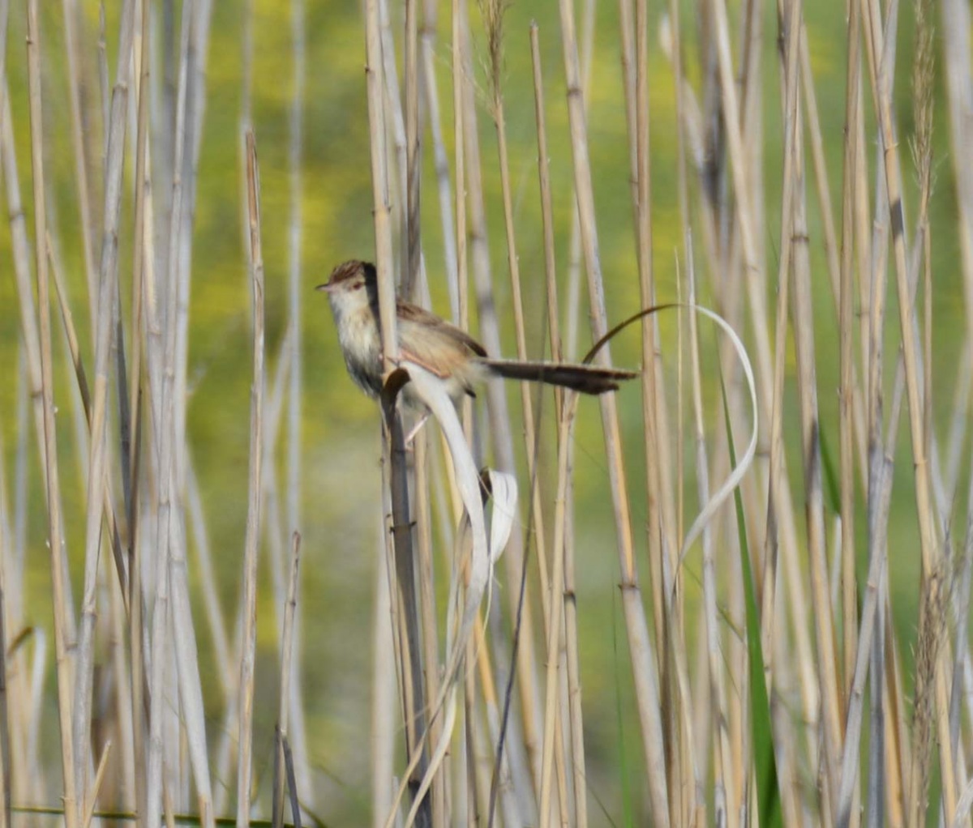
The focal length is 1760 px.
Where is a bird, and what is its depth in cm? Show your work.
Pixel: (435, 344)
Endpoints: (315, 288), (616, 388)
Size in the image = sqrt((616 - 315)^2 + (388 - 288)^2) = 317 px
Real size: about 12.5 cm
Depth = focal length * real size / size in the image = 1760 * 12.5 / 317 = 69.4 cm
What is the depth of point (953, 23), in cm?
70.2
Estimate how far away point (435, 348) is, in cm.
70.3
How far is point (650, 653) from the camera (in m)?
0.600
